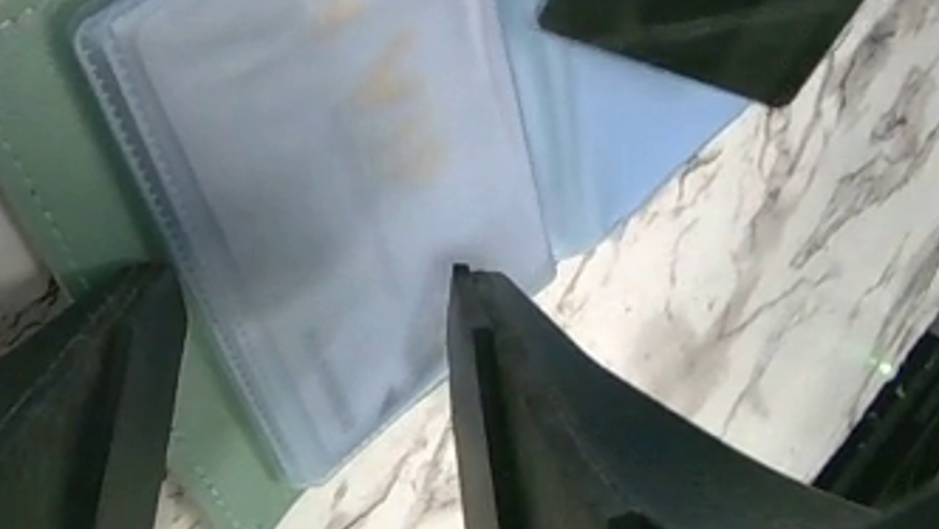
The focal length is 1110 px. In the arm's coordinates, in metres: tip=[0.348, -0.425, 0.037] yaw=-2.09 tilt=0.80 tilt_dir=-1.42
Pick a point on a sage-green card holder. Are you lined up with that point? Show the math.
Sage-green card holder: pixel (4, 55)
Spot straight below the gripper: (269, 270)
Error right in the picture ≈ -0.032 m
Error up in the picture ≈ 0.038 m
Picture right, in the arm's axes = (cos(yaw), sin(yaw)) = (cos(-2.09), sin(-2.09)) = (-0.496, -0.868)
Picture up, in the arm's axes = (-sin(yaw), cos(yaw)) = (0.868, -0.496)
Move = error right × picture right + error up × picture up = -0.032 × (-0.496, -0.868) + 0.038 × (0.868, -0.496) = (0.049, 0.009) m
Goal = tip + move = (0.348, -0.425) + (0.049, 0.009) = (0.397, -0.416) m
Distance to move = √(0.049² + 0.009²) = 0.050 m
Lined up (within 0.02 m)? 0.050 ≥ 0.02, so no
